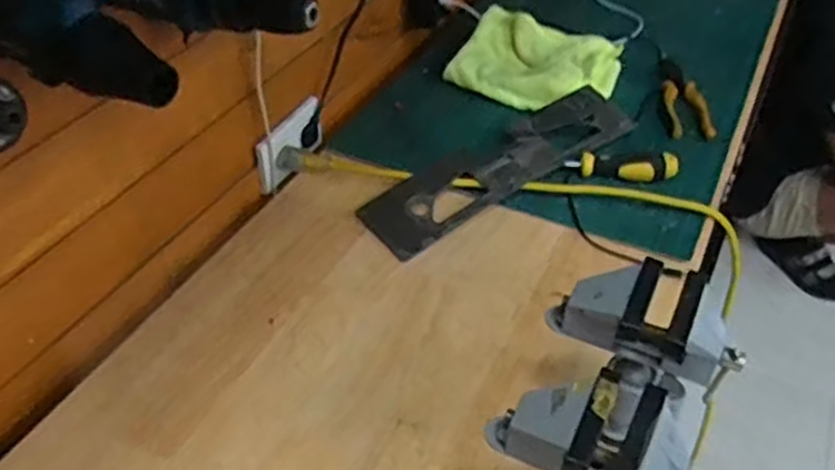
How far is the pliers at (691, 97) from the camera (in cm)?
102.4
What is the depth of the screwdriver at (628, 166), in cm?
89.6
